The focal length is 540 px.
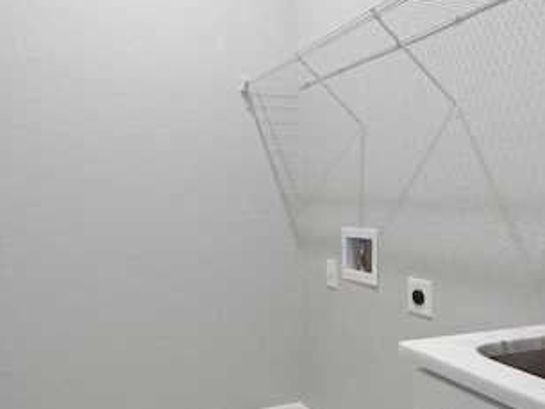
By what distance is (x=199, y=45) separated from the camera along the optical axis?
2402 millimetres

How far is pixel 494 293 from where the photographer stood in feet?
4.99

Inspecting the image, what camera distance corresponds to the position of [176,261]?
2369 millimetres

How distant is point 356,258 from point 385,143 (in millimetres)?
479

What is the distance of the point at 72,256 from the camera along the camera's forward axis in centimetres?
220

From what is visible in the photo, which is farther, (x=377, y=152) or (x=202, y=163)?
(x=202, y=163)

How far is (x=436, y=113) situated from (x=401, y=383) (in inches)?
36.5

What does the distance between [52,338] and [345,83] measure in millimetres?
1581

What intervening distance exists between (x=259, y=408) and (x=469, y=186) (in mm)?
1504

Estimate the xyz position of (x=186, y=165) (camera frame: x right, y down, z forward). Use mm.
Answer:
(-382, -174, 2382)

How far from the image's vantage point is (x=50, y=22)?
85.1 inches

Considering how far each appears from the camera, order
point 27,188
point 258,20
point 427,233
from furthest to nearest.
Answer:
point 258,20 → point 27,188 → point 427,233

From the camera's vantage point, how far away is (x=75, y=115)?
2.20 m

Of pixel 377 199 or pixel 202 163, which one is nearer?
pixel 377 199

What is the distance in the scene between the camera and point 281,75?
2531 millimetres

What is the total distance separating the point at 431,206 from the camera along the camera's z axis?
176 cm

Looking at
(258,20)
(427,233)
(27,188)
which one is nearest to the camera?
(427,233)

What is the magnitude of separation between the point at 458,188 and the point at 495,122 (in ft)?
0.75

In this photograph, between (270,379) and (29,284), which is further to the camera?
(270,379)

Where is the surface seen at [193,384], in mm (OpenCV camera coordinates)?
(-354, 804, 2402)

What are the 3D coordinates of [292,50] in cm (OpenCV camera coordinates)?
(9, -74, 260)

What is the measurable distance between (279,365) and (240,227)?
687 millimetres

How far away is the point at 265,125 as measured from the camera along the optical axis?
254cm
